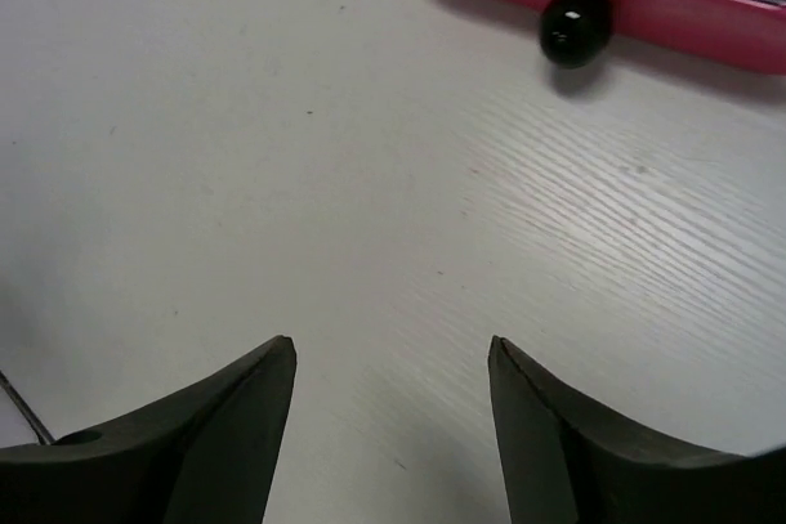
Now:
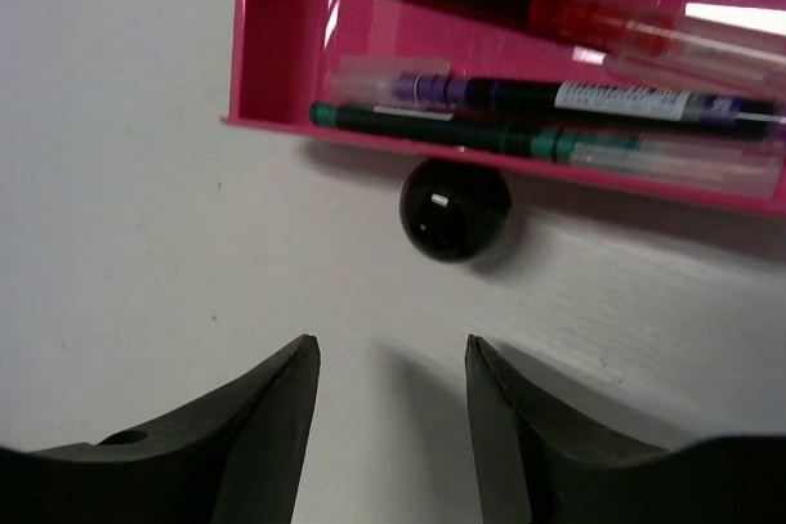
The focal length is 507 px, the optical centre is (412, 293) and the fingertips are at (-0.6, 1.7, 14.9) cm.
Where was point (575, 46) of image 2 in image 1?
out of view
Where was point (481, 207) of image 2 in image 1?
[595, 28]
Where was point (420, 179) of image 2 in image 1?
[557, 2]
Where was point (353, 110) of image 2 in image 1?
out of view
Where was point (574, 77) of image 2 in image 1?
out of view
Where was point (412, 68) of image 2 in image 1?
out of view
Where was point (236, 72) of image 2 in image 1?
out of view
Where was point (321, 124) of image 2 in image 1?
out of view
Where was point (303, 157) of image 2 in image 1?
[430, 0]
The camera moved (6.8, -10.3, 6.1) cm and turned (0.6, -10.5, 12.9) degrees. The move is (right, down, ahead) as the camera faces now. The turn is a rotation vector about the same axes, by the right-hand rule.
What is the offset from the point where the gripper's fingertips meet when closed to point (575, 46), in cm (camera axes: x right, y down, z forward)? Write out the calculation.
Same point in image 1: out of view, so can't triangulate
Estimated depth ≈ 13.7 cm
Right of the camera = (x - centre x) * depth / focal length = (575 - 412) * 13.7 / 507 = 4.4 cm
Down from the camera = (y - centre y) * depth / focal length = (46 - 293) * 13.7 / 507 = -6.7 cm
Offset = (right, down, depth) - fingertips = (4.4, -6.7, 13.7) - (-0.6, 1.7, 14.9) = (5.0, -8.4, -1.2) cm
Would closing now pinch that exact spot? no
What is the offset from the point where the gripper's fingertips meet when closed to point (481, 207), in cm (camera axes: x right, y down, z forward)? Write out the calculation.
Same point in image 1: (595, 28)
Lens distortion: small
Corrected for the turn = (595, 28) rotated by (-0.6, 10.5, -12.9) degrees = (636, -33)
Shift in y = -33 - 207 = -240 px
Pixels from centre = -33 - 293 = -326 px
Depth = (focal length * move down - pixels from centre * move ahead) / shift = (507 * (-10.3) - (-326) * 6.1) / (-240) = (-5222.1 - (-1988.6)) / (-240) = -3233.5 / (-240) = 13.5 cm
Right of the camera = (x - centre x) * depth / focal length = (481 - 412) * 13.5 / 507 = 1.8 cm
Down from the camera = (y - centre y) * depth / focal length = (207 - 293) * 13.5 / 507 = -2.3 cm
Offset = (right, down, depth) - fingertips = (1.8, -2.3, 13.5) - (-0.6, 1.7, 14.9) = (2.4, -4.0, -1.4) cm
Would closing now pinch that exact spot? no
